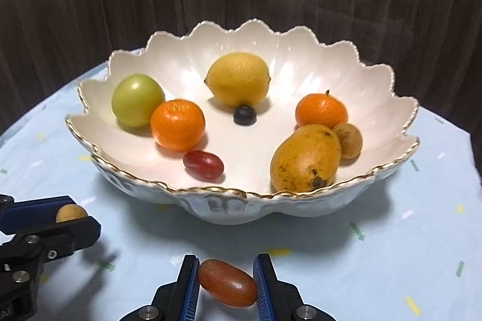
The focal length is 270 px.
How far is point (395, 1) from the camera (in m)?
0.363
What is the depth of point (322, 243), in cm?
16.4
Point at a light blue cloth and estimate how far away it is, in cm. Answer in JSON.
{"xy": [420, 272], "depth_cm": 14.1}
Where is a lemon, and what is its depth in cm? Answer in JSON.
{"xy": [237, 78], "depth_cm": 22.1}
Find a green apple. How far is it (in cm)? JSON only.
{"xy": [137, 95], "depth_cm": 20.1}
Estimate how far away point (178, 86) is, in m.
0.278
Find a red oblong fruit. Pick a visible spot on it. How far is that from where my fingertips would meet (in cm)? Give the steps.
Where the fingertips would meet: pixel (228, 266), depth: about 12.9 cm
Red oblong fruit: pixel (206, 165), depth: about 18.7 cm
Ahead = object depth - fingertip depth = 18.7 - 12.9 = 5.8 cm
Right of the fingertips: about -1.5 cm
Down from the fingertips: about -5.6 cm
Straight-line distance = sqrt(ahead^2 + right^2 + down^2) = sqrt(5.8^2 + (-1.5)^2 + (-5.6)^2) = 8.2 cm
